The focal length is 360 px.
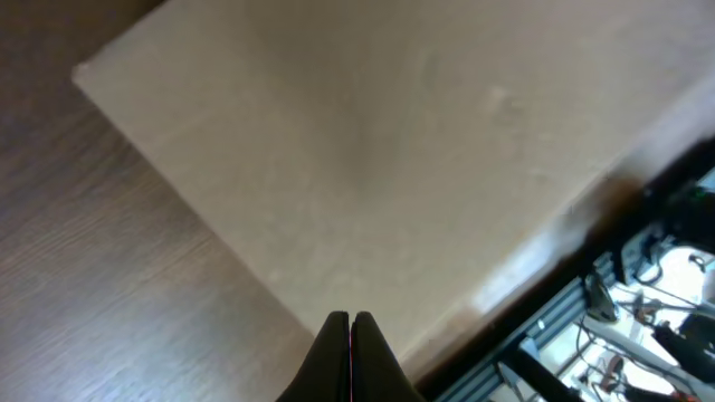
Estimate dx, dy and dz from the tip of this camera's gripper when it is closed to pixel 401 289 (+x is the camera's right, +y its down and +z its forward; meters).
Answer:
(0.016, -0.003, 0.030)

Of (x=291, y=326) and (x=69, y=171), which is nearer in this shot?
(x=69, y=171)

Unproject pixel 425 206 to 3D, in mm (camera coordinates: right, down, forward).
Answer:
(23, 1, 124)

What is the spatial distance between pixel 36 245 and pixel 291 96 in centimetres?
17.9

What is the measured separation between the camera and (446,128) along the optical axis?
0.123 meters

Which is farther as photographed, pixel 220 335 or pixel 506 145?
pixel 220 335

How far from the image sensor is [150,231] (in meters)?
0.210

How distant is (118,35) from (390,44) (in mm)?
144

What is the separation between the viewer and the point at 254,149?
0.108 metres

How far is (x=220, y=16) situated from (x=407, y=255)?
0.094 metres

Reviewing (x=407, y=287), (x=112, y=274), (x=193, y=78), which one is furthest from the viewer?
(x=112, y=274)

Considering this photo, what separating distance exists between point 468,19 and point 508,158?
5.0cm

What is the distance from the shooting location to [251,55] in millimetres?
106

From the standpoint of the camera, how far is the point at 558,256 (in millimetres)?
375

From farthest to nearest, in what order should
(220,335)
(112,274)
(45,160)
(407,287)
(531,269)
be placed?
(531,269)
(220,335)
(112,274)
(45,160)
(407,287)

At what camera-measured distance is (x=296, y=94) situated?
11.0 cm

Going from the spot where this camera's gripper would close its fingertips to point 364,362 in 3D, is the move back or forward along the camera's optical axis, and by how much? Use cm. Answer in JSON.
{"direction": "back", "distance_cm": 3.0}

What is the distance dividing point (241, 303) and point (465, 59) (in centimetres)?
20.8

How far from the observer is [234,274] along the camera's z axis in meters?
0.239

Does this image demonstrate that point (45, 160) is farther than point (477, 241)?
Yes

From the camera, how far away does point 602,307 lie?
40.6 centimetres

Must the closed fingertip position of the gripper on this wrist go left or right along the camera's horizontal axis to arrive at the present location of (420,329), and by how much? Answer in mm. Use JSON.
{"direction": "right", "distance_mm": 23}

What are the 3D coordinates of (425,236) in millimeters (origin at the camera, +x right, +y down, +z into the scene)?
(23, 12, 125)

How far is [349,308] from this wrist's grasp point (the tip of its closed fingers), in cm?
2.6

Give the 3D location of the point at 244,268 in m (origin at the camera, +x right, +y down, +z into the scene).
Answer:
(-0.076, 0.044, 0.241)

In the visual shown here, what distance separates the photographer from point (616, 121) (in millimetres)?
143

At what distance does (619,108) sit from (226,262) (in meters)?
0.224
